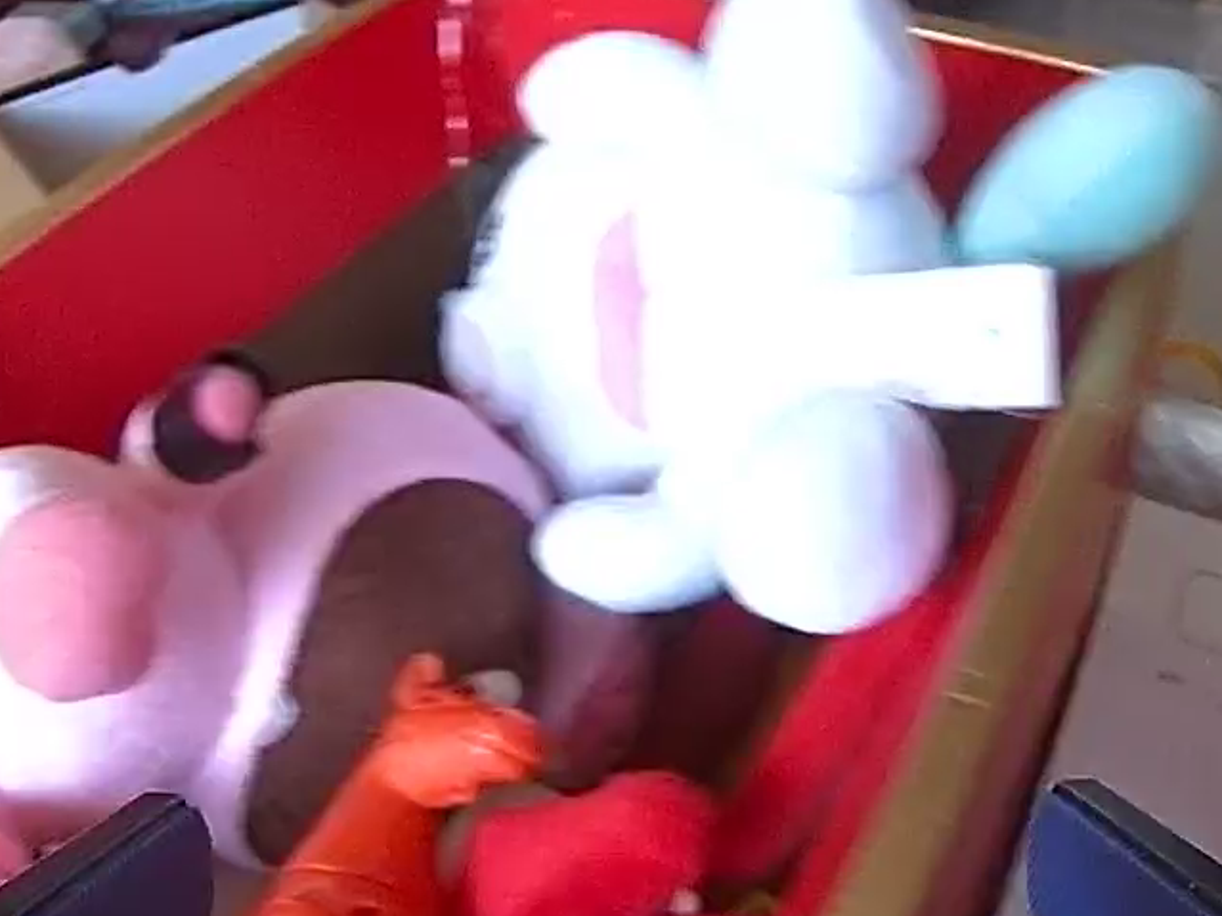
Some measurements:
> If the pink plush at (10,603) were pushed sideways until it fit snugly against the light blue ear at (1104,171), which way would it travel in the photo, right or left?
right
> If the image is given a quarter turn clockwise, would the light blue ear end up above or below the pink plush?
below
